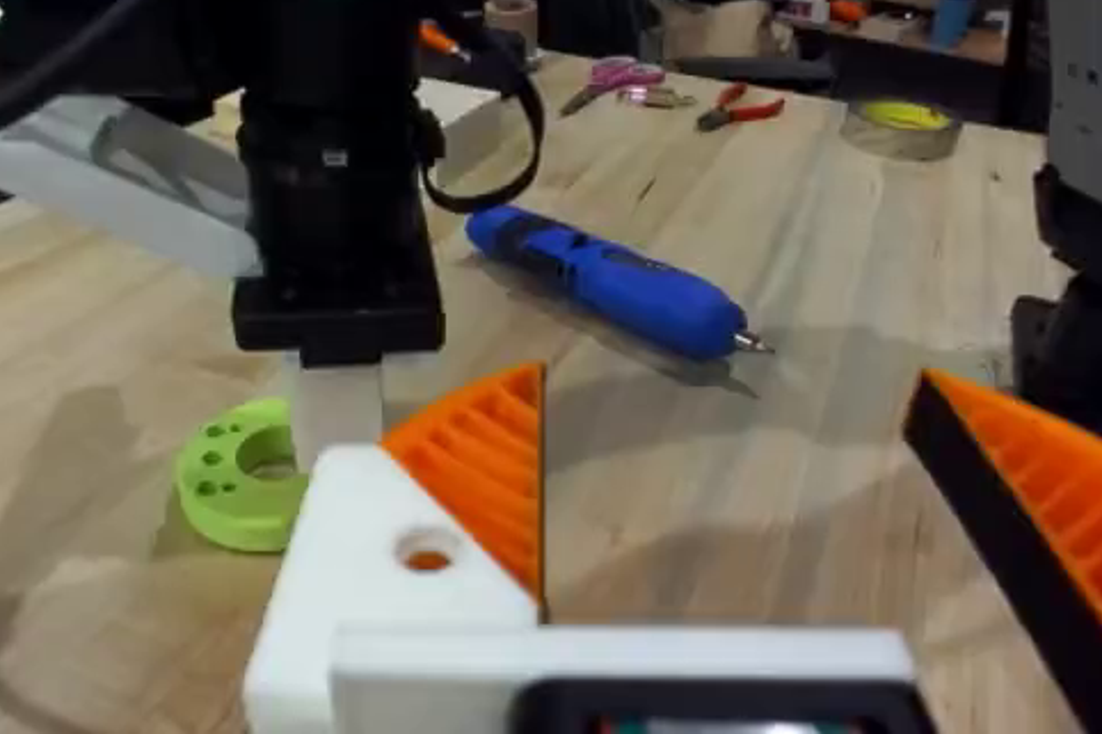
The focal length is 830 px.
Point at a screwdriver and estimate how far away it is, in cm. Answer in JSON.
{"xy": [661, 302], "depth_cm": 47.5}
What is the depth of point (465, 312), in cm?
52.4
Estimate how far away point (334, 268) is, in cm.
26.0
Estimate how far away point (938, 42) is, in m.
2.054
